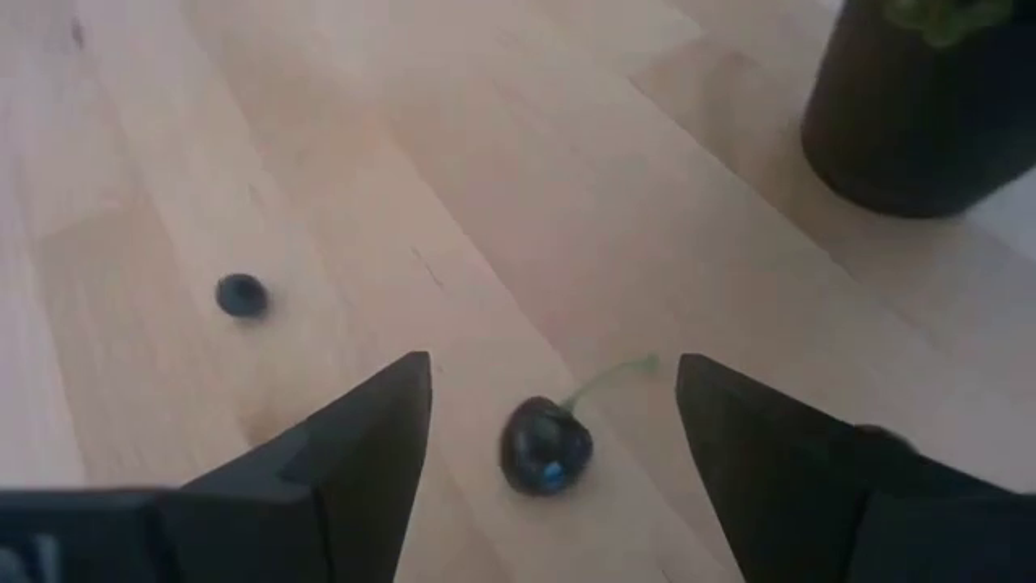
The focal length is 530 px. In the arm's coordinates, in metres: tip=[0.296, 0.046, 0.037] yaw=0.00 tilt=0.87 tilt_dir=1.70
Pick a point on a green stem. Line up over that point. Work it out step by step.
Green stem: at (606, 376)
Going straight down, the gripper lands at: (578, 434)
Gap right in the image ~ 0.009 m
Gap up in the image ~ 0.021 m
Image right, in the arm's axes = (cos(yaw), sin(yaw)) = (cos(0.00), sin(0.00)) = (1.000, 0.000)
Image up, in the arm's axes = (-sin(yaw), cos(yaw)) = (0.000, 1.000)
Move = gap right * image right + gap up * image up = 0.009 * (1.000, 0.000) + 0.021 * (0.000, 1.000) = (0.009, 0.021) m
Target = tip + move = (0.296, 0.046) + (0.009, 0.021) = (0.305, 0.067) m
Distance to move = sqrt(0.009**2 + 0.021**2) = 0.023 m
Already lined up (within 0.02 m)? 0.023 >= 0.02, so no
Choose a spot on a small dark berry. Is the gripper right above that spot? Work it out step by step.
Small dark berry: at (240, 292)
Going straight down, the gripper lands at: (578, 434)
Gap right in the image ~ -0.121 m
Gap up in the image ~ 0.054 m
Image right, in the arm's axes = (cos(yaw), sin(yaw)) = (cos(0.00), sin(0.00)) = (1.000, 0.000)
Image up, in the arm's axes = (-sin(yaw), cos(yaw)) = (0.000, 1.000)
Move = gap right * image right + gap up * image up = -0.121 * (1.000, 0.000) + 0.054 * (0.000, 1.000) = (-0.121, 0.054) m
Target = tip + move = (0.296, 0.046) + (-0.121, 0.054) = (0.175, 0.100) m
Distance to move = sqrt((-0.121)**2 + 0.054**2) = 0.133 m
Lined up (within 0.02 m)? 0.133 >= 0.02, so no
